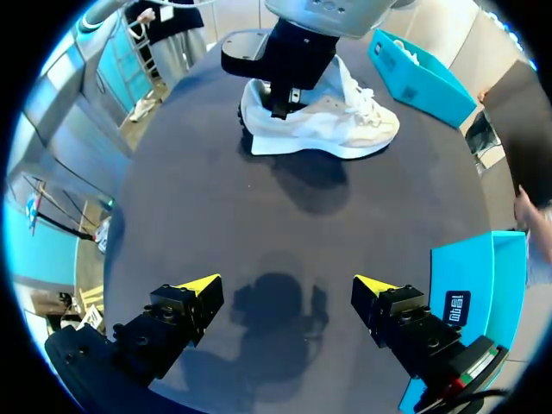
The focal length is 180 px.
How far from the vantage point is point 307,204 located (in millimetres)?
271

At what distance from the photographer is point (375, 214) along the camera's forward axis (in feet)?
0.885

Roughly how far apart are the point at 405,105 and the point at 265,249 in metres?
0.527

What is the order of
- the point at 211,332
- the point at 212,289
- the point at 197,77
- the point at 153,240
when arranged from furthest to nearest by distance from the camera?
1. the point at 197,77
2. the point at 153,240
3. the point at 211,332
4. the point at 212,289

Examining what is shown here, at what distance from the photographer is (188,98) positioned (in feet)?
1.144

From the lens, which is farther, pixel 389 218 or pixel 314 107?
pixel 389 218

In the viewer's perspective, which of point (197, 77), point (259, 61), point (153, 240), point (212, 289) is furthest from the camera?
point (197, 77)

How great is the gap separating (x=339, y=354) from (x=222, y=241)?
247 millimetres

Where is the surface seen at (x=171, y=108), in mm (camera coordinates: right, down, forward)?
(-301, -268, 340)

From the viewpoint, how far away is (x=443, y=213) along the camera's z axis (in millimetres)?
276

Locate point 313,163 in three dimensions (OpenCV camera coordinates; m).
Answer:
(0.043, -0.081, 0.293)

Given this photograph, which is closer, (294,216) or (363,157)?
(294,216)

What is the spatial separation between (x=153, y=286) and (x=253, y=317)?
17.7 centimetres

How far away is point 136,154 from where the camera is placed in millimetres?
296

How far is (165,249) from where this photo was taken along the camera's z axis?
241mm

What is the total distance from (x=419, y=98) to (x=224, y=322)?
681 mm

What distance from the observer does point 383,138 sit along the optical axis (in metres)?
0.268

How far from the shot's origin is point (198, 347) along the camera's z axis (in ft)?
0.648

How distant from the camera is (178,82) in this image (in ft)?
1.245

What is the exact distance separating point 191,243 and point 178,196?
0.286ft

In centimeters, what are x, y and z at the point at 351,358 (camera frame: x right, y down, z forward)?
(9.8, 22.5, 19.9)

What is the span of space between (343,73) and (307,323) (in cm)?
34.1

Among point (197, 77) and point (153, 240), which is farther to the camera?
point (197, 77)
